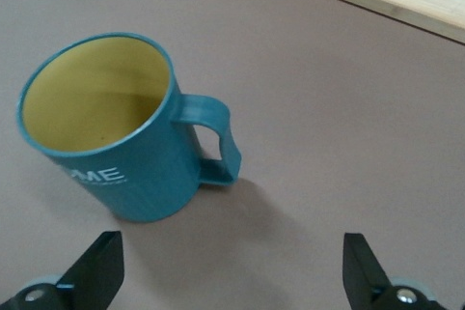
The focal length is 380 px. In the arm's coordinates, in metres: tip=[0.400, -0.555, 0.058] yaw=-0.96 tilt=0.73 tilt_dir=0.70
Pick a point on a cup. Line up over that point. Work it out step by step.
Cup: at (104, 108)
Where the gripper would land: (250, 288)
Gap right in the picture ~ -0.092 m
Gap up in the picture ~ 0.104 m
Picture right, in the arm's axes = (cos(yaw), sin(yaw)) = (cos(-0.96), sin(-0.96)) = (0.574, -0.819)
Picture up, in the arm's axes = (-sin(yaw), cos(yaw)) = (0.819, 0.574)
Move = gap right * picture right + gap up * picture up = -0.092 * (0.574, -0.819) + 0.104 * (0.819, 0.574) = (0.032, 0.135) m
New position = tip + move = (0.400, -0.555) + (0.032, 0.135) = (0.432, -0.420) m
Length of the move = sqrt(0.032**2 + 0.135**2) = 0.139 m
Lined up to begin with (within 0.02 m)? 0.139 >= 0.02, so no
